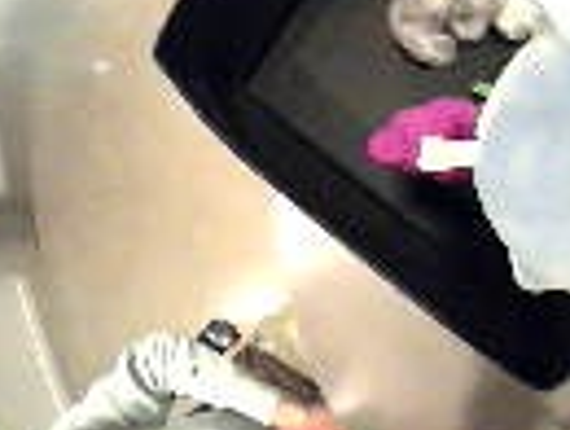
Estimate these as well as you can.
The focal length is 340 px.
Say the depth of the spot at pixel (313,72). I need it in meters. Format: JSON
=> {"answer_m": 0.320}
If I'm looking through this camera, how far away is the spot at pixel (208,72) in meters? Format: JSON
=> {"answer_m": 0.310}
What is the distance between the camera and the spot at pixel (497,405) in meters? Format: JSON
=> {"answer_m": 0.273}
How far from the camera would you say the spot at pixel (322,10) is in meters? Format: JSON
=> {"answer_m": 0.311}
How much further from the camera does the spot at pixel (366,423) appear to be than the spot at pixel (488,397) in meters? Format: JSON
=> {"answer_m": 0.067}
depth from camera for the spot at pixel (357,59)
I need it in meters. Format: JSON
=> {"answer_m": 0.297}
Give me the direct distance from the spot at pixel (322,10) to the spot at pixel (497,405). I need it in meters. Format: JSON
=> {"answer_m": 0.442}
